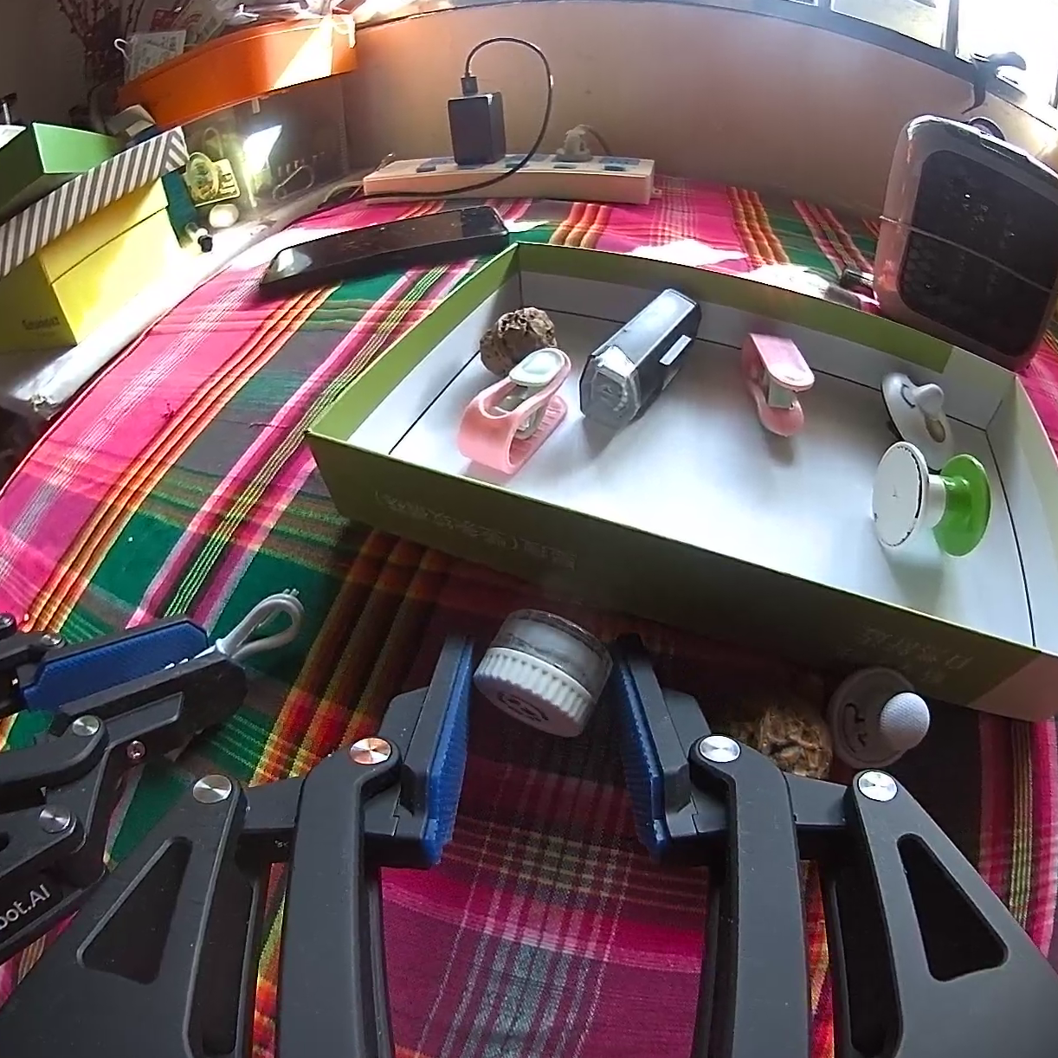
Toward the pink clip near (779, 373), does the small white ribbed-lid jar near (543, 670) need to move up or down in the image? up
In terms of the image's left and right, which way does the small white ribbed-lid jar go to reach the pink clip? right
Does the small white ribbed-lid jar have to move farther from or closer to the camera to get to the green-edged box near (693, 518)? farther
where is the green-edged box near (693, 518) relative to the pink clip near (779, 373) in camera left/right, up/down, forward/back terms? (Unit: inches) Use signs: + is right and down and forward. (-1.4, 1.9, -0.3)
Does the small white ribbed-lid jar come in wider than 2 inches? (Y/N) N.
